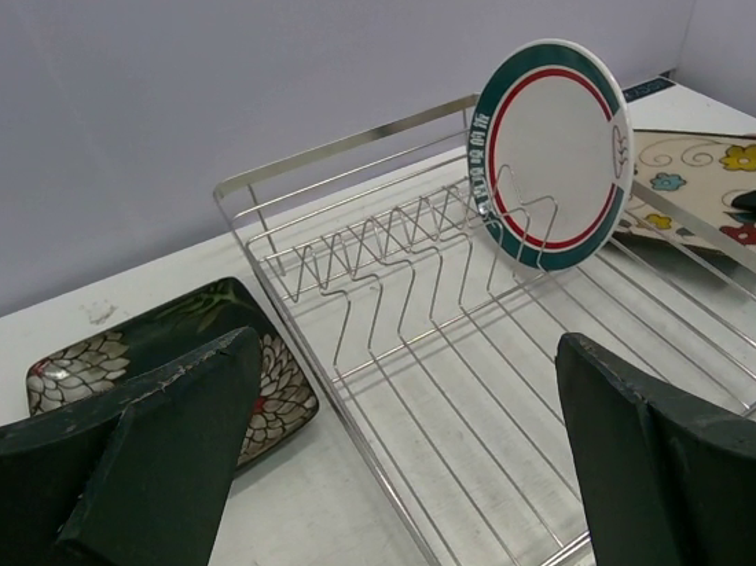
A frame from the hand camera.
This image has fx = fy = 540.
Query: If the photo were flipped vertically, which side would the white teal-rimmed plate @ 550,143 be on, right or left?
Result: right
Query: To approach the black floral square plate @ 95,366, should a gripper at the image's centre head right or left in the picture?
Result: left
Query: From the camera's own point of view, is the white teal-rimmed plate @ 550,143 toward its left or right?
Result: right
